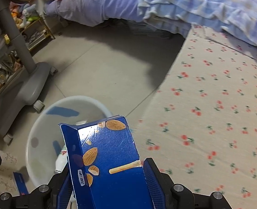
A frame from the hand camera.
(1) Calculate the distance from pixel (x=103, y=37) to the blue almond-print box near (x=110, y=170). A rough figure will do.
Solution: Pixel (x=103, y=37) and the blue almond-print box near (x=110, y=170) are 105 centimeters apart.
(2) What's the z-distance of the blue almond-print box near (x=110, y=170) from the camera? A rough figure will do.
Solution: The camera is separated from the blue almond-print box near (x=110, y=170) by 9 centimeters.
(3) From this vantage point, how far off is pixel (x=194, y=195)? A rough figure will do.
Solution: Pixel (x=194, y=195) appears at a camera distance of 7 centimeters.
(4) How far is pixel (x=39, y=79) from where the picture was taken? A rough figure will do.
Solution: The distance between the lens and pixel (x=39, y=79) is 71 centimeters.
